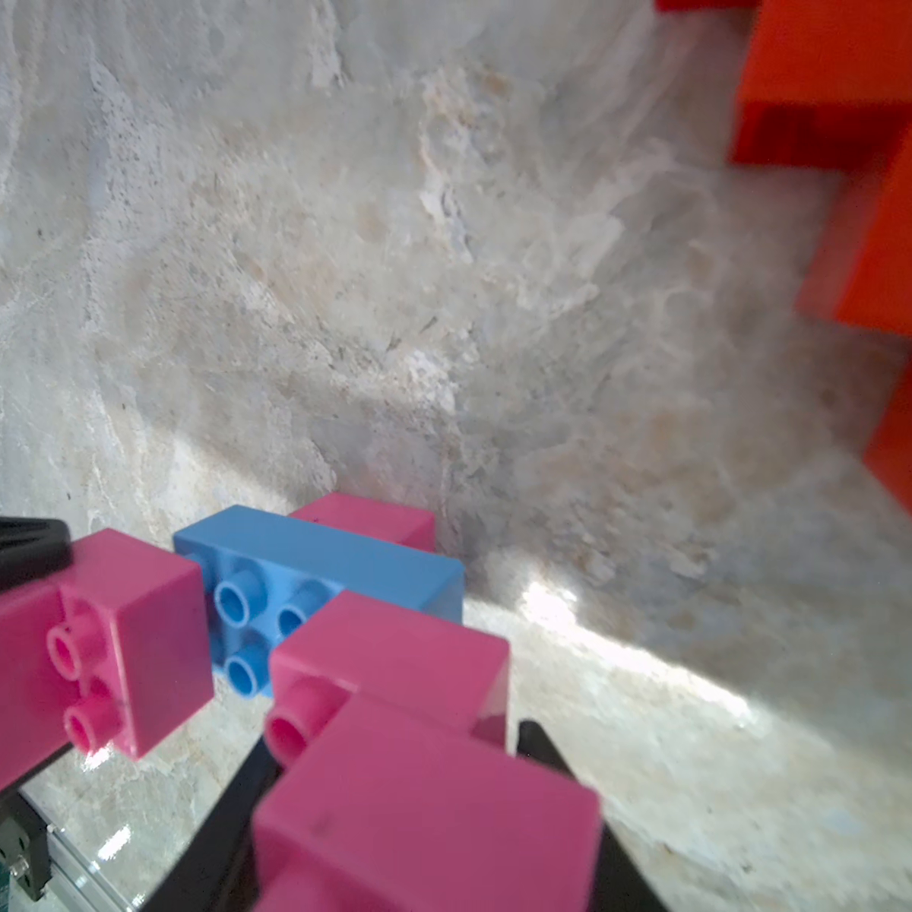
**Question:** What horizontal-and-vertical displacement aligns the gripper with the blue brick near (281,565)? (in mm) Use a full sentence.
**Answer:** The alignment correction needed for the blue brick near (281,565) in the gripper's own frame is 26 millimetres left and 28 millimetres up.

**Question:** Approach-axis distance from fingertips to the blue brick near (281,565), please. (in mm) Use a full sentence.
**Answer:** The forward distance from the fingertips along the tool axis to the blue brick near (281,565) is 14 millimetres.

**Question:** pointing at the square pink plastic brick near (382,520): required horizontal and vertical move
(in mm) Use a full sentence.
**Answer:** Lining the jaws up with the square pink plastic brick near (382,520) requires a translation of 9 millimetres left and 20 millimetres up.

